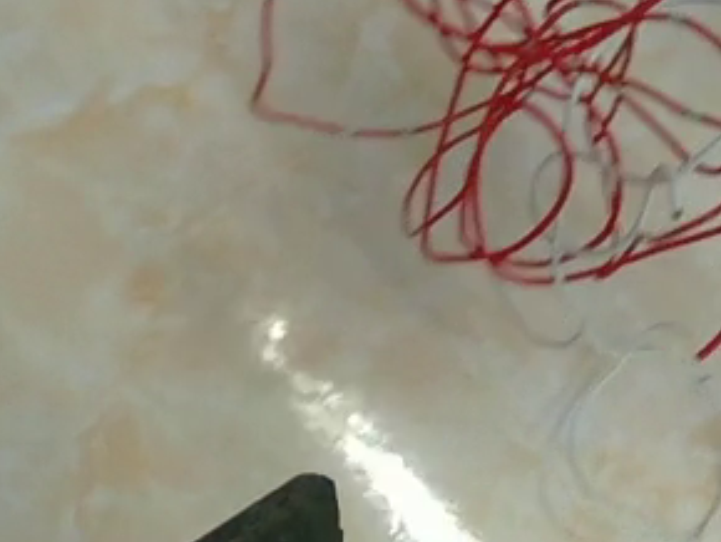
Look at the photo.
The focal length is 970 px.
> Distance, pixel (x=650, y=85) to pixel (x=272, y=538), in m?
0.312 m
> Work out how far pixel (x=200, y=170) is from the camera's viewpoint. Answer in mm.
310 mm
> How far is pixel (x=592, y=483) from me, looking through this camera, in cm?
32.9 cm
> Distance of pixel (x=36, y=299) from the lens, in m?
0.285 m
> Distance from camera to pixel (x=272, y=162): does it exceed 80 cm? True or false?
False
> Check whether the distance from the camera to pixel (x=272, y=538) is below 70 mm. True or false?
False
